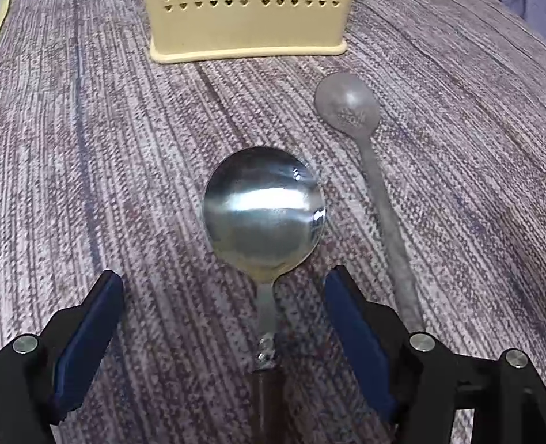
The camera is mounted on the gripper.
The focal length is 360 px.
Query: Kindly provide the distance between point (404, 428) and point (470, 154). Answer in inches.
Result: Around 6.4 inches.
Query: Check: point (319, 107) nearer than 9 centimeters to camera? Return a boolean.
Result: false
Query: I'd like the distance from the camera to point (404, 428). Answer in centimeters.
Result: Maybe 5.6 centimeters.
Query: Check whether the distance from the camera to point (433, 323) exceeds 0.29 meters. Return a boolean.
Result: false
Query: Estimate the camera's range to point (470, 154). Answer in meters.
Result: I'd say 0.173 meters.
